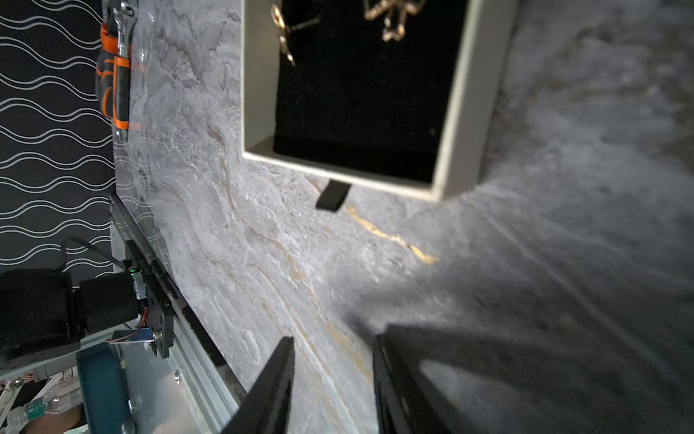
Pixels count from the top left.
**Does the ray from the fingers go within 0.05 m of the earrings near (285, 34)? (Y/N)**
N

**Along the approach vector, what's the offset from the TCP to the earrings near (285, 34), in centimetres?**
3.4 cm

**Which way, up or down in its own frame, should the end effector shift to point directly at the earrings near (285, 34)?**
up

